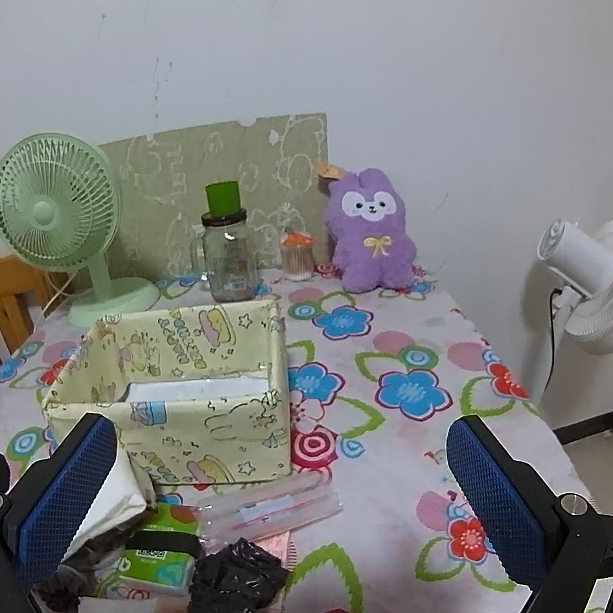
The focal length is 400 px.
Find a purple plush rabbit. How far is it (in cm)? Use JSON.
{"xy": [370, 230], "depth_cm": 60.8}
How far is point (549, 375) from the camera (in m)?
0.708
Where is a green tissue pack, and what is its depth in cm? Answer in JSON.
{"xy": [154, 564], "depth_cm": 21.9}
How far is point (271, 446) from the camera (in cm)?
28.9
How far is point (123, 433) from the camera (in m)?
0.279
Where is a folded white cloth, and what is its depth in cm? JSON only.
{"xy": [118, 499], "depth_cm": 22.4}
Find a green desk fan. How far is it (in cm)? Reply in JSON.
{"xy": [57, 223], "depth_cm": 48.9}
